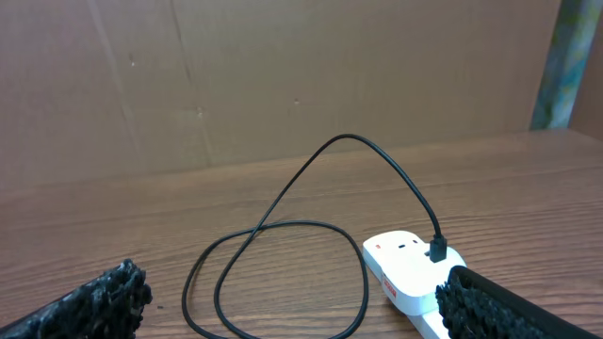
The charger at column 438, row 249 and the wooden table at column 114, row 217 are 49.0 centimeters apart.
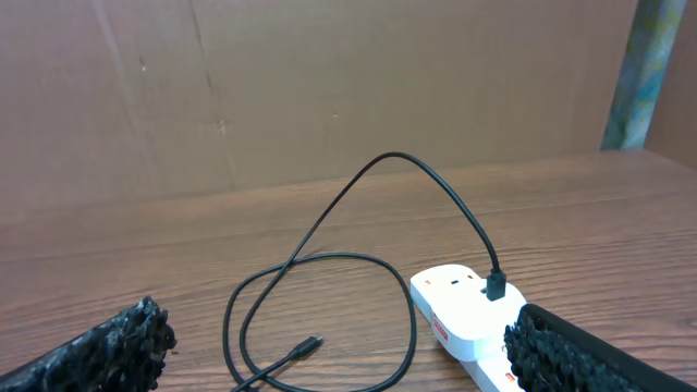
The blurred greenish vertical strip at column 653, row 65 and the spot at column 493, row 28 are 28.3 centimeters apart.
